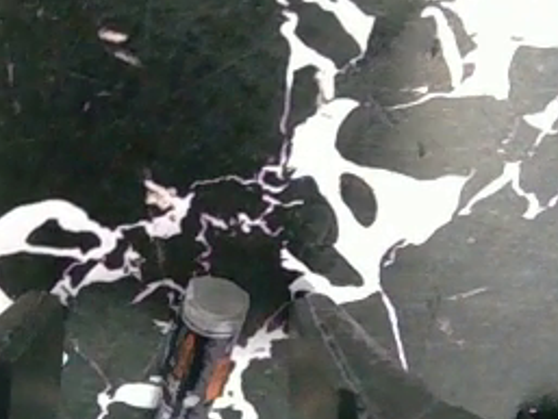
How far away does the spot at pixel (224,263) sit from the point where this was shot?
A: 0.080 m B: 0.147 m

B

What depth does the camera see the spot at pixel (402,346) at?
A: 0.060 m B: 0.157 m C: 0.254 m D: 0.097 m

B

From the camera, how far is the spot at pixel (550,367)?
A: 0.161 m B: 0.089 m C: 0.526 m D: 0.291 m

A

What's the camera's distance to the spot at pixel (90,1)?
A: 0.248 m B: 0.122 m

B

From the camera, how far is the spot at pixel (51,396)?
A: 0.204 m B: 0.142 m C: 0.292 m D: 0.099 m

B

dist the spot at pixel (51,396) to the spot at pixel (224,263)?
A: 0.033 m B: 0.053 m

A

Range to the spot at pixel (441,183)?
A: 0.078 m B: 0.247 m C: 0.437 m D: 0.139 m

D

